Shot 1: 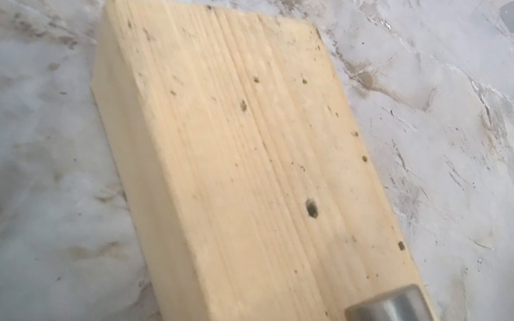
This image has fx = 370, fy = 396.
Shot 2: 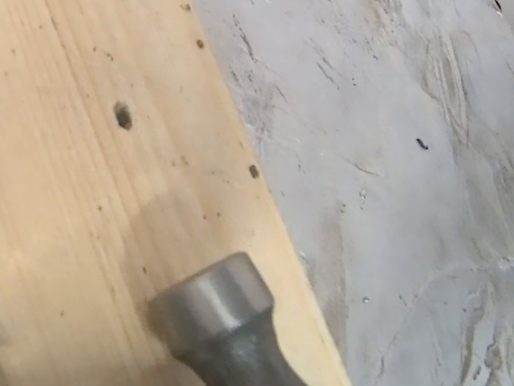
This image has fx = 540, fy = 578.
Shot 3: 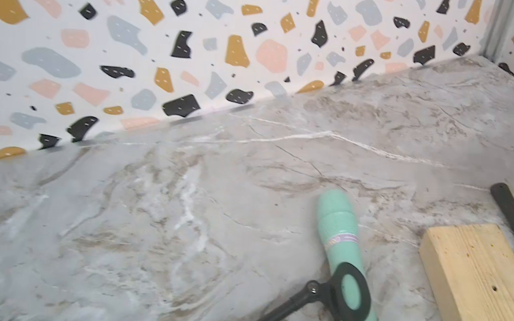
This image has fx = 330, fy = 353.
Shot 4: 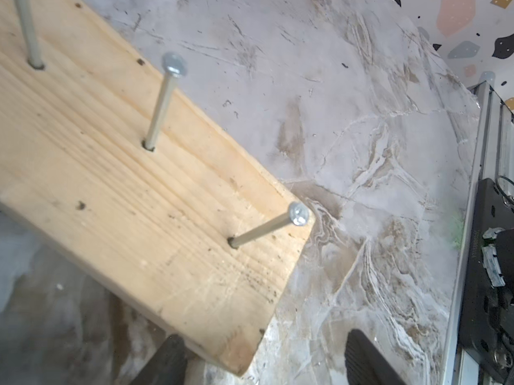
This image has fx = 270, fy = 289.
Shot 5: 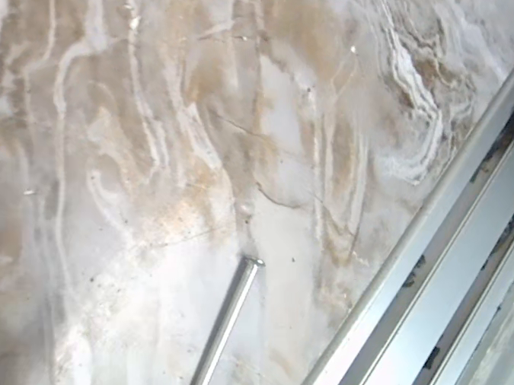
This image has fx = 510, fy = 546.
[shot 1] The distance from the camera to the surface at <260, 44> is 0.135 m.
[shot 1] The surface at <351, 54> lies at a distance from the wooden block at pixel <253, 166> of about 0.144 m.
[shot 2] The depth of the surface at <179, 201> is 0.115 m.
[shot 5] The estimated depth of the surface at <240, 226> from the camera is 0.181 m.
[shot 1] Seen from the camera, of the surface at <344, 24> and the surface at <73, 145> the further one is the surface at <344, 24>.
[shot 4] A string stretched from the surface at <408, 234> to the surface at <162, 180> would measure 0.208 m.
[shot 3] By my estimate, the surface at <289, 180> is 0.453 m from the camera.
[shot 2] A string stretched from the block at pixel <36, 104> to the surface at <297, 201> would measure 0.129 m.
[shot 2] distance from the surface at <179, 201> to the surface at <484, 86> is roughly 0.300 m
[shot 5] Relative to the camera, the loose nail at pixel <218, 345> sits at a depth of 0.174 m.
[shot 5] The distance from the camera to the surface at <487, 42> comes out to 0.259 m.
